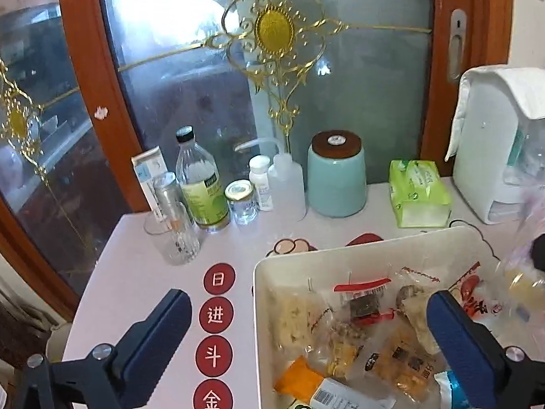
1. Which direction, right or left, must x grow across the image so that the teal canister gets a larger x than the green tissue pack?
Left
2. If this photo were rotated 90 degrees clockwise, would the green tissue pack be below or above the teal canister?
Below
